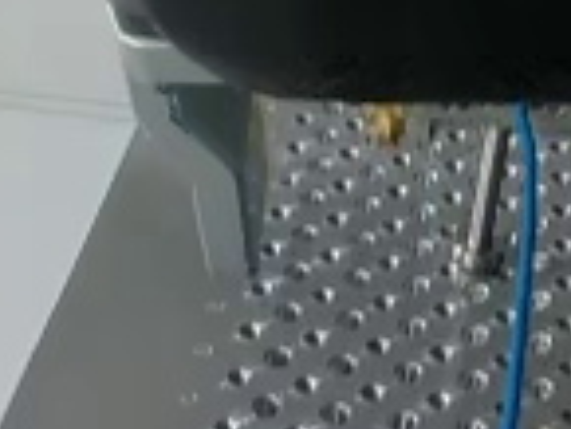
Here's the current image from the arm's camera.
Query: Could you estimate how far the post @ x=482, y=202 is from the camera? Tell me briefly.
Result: Close to 0.389 m.
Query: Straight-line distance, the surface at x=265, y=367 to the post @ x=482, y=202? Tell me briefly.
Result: Just about 0.090 m.
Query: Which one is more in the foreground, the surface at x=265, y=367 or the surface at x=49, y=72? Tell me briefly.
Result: Should be the surface at x=265, y=367.
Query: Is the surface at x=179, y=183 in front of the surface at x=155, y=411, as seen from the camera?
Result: No.
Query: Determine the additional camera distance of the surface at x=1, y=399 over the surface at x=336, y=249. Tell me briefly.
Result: 0.851 m, approximately.
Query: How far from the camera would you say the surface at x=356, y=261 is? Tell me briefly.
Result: Roughly 0.401 m from the viewpoint.
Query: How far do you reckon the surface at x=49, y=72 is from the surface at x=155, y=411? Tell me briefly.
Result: I'd say 1.279 m.
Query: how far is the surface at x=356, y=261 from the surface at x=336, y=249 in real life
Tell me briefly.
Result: approx 0.009 m
